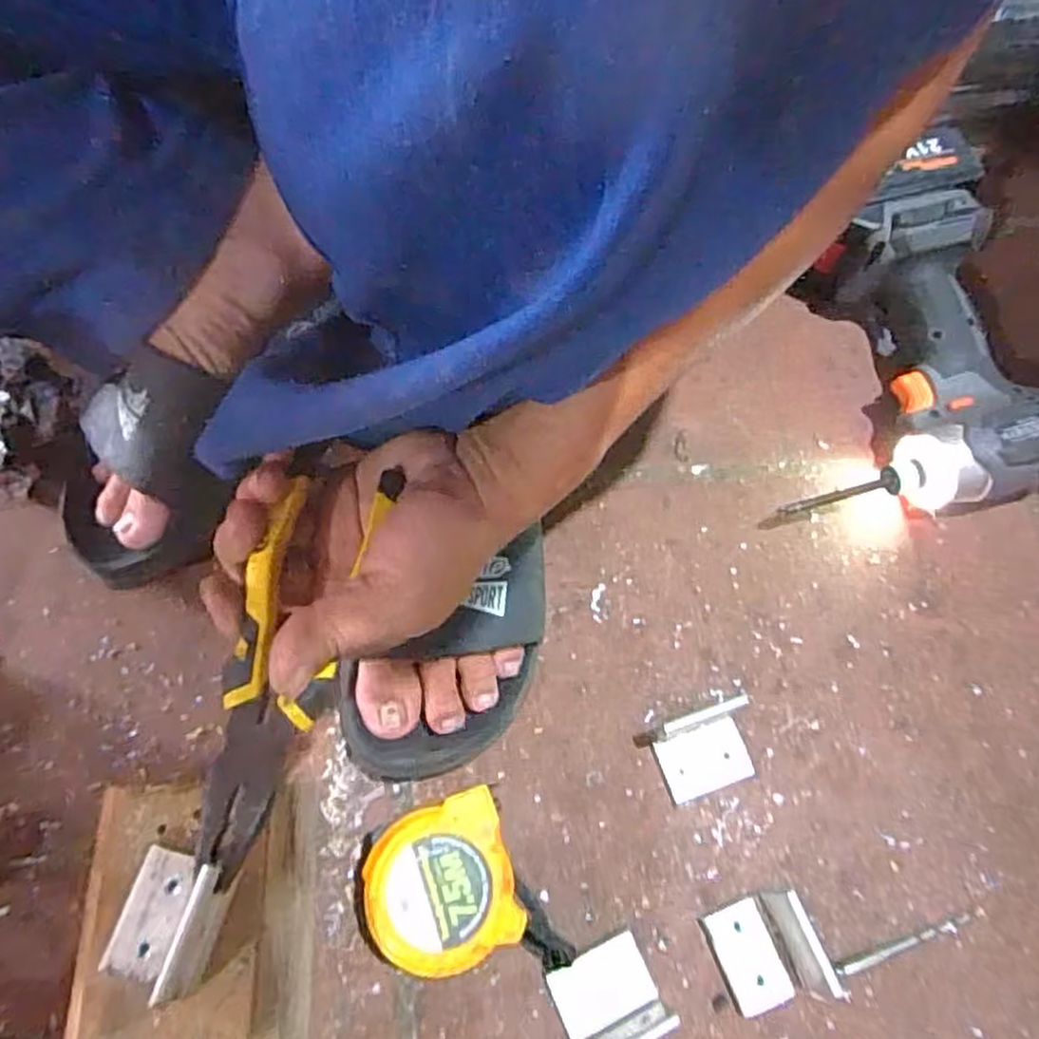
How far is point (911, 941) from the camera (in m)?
0.379
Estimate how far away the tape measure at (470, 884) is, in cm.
36.3
